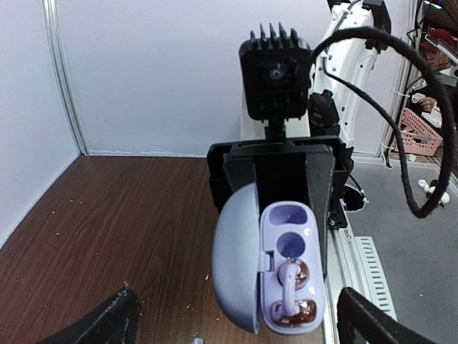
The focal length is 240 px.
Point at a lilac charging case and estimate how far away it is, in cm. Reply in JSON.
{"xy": [252, 247], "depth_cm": 9.4}
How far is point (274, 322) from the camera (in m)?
0.081
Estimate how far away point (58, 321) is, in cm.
27.8
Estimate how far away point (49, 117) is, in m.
0.575
